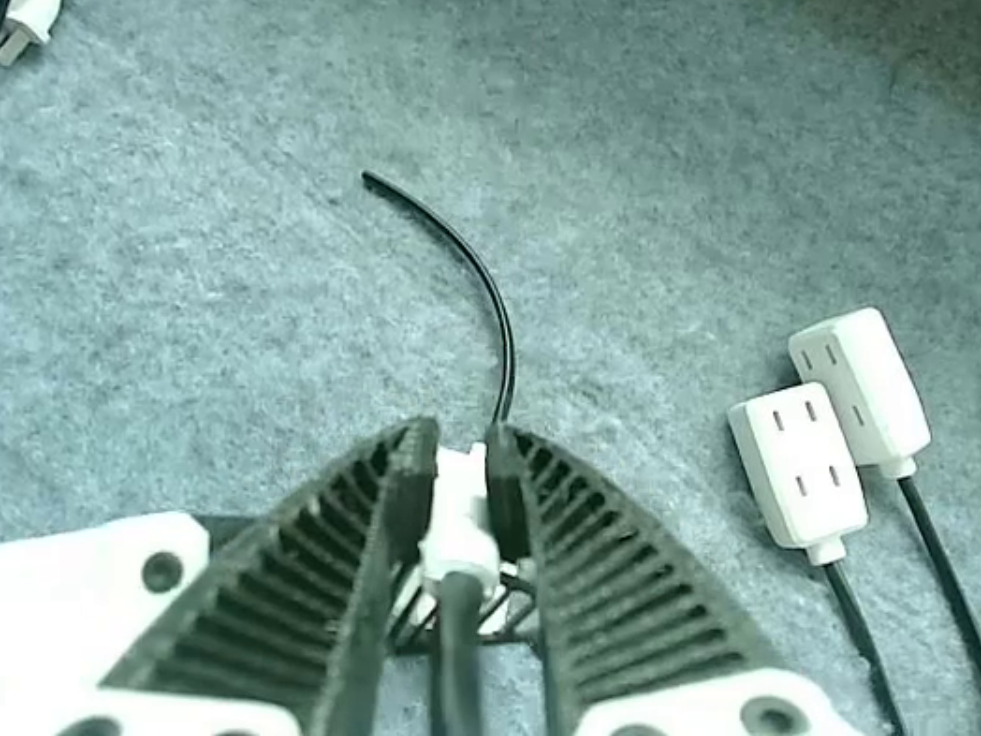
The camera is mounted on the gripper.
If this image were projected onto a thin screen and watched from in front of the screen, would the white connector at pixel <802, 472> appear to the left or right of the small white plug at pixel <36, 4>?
right
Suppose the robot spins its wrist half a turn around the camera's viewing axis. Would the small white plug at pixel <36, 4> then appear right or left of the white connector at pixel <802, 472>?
right
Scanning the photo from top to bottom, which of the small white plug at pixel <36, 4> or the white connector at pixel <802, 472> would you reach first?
the small white plug
